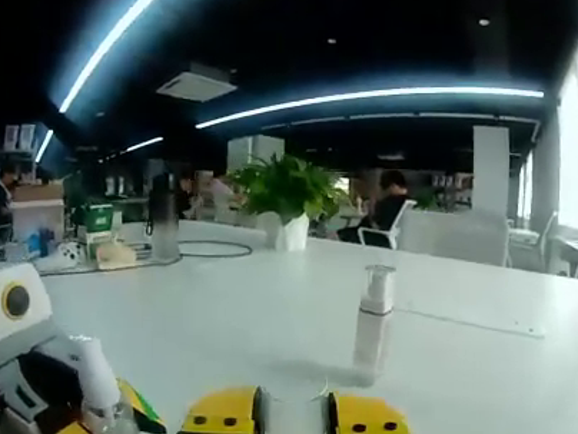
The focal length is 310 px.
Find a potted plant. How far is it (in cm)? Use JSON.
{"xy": [286, 194], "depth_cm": 92.0}
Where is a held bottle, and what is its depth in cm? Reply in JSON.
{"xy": [99, 387], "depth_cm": 12.0}
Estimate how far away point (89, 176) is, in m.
4.572
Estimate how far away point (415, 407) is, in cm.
24.4
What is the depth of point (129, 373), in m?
0.261
